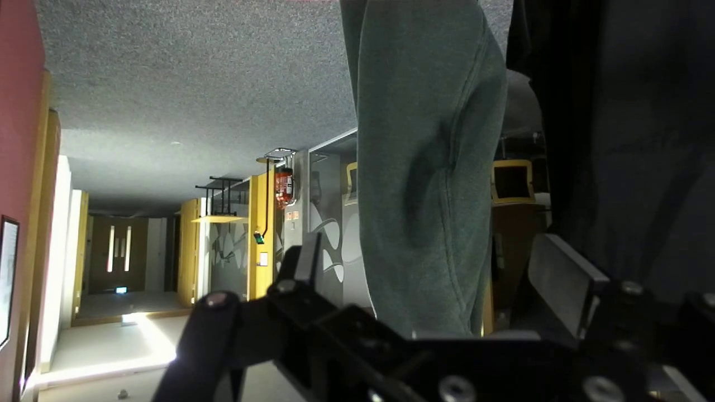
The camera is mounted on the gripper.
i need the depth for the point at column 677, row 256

27.8cm, roughly.

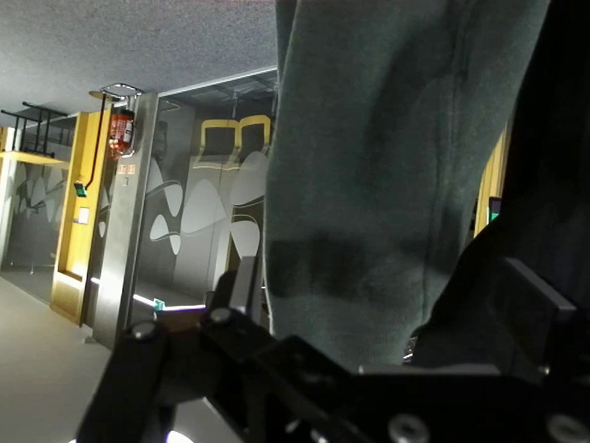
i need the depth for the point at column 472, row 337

27.4cm, roughly.

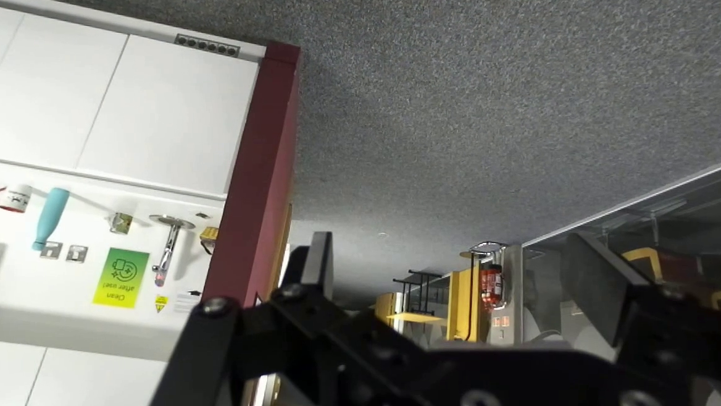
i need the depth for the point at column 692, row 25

172.8cm, roughly.

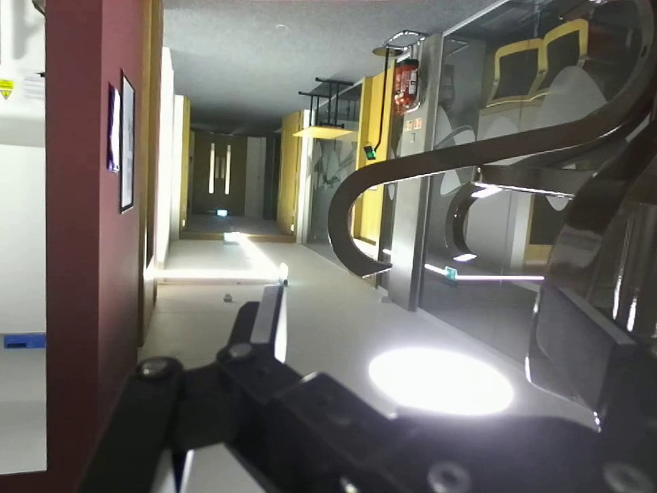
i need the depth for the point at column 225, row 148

832.3cm, roughly.

